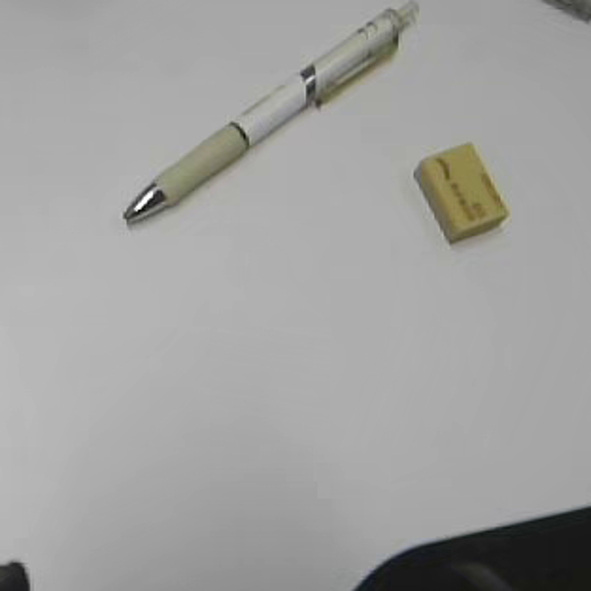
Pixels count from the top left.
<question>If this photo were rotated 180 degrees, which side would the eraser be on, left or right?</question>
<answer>left</answer>
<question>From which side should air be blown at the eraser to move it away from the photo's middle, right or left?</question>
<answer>left</answer>
